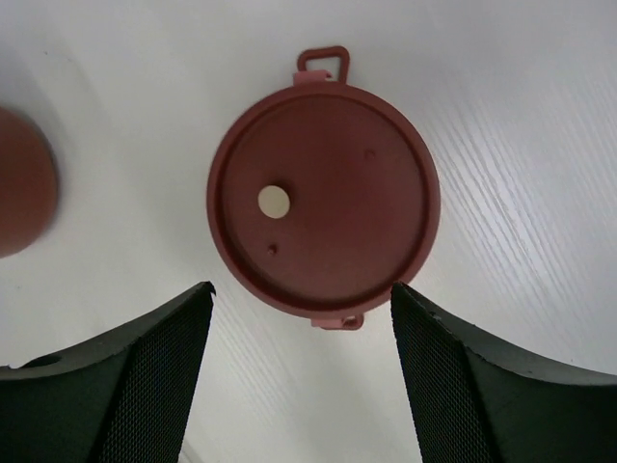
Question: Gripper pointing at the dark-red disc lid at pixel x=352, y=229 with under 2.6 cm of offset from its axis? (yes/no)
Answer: no

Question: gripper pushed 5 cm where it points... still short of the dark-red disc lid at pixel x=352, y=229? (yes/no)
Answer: yes

